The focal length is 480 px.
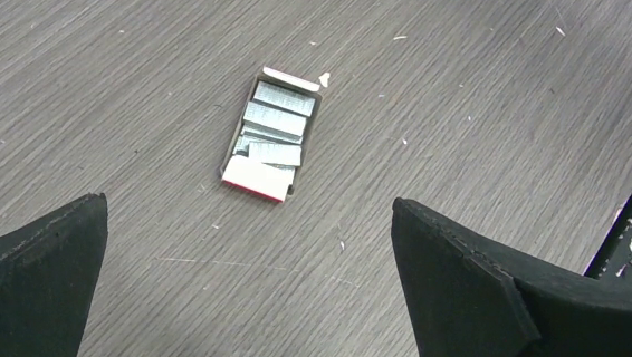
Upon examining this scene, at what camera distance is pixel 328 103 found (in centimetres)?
30.2

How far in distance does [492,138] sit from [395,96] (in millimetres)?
67

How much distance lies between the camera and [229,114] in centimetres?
28.4

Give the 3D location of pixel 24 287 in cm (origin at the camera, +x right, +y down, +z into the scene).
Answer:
(-5.8, 2.2, 9.0)

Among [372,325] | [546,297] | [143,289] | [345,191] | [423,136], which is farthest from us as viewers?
[423,136]

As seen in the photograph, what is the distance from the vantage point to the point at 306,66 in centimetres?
30.7

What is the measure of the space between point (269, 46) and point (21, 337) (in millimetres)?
247

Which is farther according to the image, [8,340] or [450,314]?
[450,314]

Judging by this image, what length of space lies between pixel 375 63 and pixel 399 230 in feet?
0.645

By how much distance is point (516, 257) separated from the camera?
0.331ft

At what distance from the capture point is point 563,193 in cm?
32.0

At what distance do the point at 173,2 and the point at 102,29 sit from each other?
0.049m

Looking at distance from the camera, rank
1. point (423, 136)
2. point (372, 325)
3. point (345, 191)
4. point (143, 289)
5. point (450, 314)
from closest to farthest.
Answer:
1. point (450, 314)
2. point (143, 289)
3. point (372, 325)
4. point (345, 191)
5. point (423, 136)

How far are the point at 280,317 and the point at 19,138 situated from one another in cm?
17.4

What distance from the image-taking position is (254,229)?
26.6 cm

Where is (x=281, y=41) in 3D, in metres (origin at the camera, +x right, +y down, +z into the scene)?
(-0.022, -0.089, 0.309)

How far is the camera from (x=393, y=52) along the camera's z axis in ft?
1.068

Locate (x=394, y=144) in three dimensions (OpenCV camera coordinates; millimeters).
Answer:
(47, -21, 304)

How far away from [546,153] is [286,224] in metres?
0.177

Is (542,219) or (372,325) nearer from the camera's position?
(372,325)

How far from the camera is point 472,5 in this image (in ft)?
1.165

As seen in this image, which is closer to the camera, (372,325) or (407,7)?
(372,325)

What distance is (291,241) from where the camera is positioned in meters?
0.269
